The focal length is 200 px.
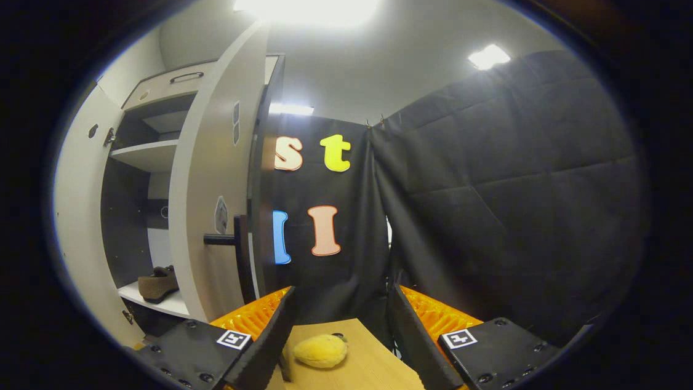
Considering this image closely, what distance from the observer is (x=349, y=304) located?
1.010m

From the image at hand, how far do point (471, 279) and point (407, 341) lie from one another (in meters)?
0.694

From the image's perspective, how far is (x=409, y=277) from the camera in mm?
887

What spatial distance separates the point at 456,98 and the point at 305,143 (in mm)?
864

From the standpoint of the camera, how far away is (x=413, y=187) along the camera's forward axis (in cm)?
90.5

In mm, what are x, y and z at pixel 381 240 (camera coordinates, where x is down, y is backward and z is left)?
(288, -1068, -201)

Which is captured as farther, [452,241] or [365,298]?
[365,298]

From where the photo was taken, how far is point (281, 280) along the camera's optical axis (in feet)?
3.039

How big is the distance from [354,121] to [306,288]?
136.2 centimetres

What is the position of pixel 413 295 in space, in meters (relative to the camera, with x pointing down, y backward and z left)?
(0.081, -0.118, -0.049)

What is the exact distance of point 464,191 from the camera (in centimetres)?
65.7

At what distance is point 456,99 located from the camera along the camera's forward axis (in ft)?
2.290

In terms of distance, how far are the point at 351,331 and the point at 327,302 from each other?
0.300 m

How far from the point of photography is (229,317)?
0.079m

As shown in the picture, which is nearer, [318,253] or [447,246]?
[447,246]

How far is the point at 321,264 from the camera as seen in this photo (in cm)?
102.3

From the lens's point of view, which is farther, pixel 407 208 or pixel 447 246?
pixel 407 208

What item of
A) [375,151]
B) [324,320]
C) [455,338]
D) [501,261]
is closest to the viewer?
[455,338]

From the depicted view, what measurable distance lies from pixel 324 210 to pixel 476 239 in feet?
2.571

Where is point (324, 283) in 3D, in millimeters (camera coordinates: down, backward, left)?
(571, -1006, 128)

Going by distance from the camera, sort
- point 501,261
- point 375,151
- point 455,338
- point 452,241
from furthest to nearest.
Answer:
point 375,151
point 452,241
point 501,261
point 455,338

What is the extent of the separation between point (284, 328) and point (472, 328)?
0.113 m

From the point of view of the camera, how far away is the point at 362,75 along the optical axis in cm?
129.2
